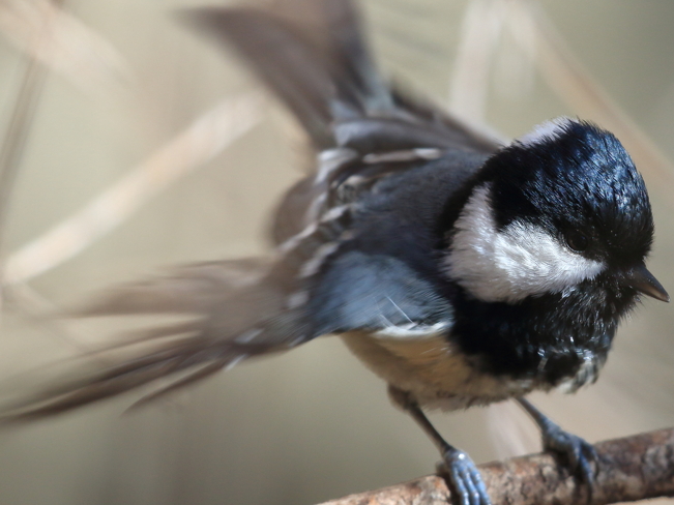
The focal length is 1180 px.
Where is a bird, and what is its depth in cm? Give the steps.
Location: (397, 243)
Endpoints: (99, 296), (667, 296)
Apparent span = 667 − 99 = 568 px
Real span ≈ 7.0 cm
Depth = focal length × real span ÷ apparent span = 1180 × 7.0 ÷ 568 = 14.5 cm
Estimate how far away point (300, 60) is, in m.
0.182
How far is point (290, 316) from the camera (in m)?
0.139
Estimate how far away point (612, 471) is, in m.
0.144
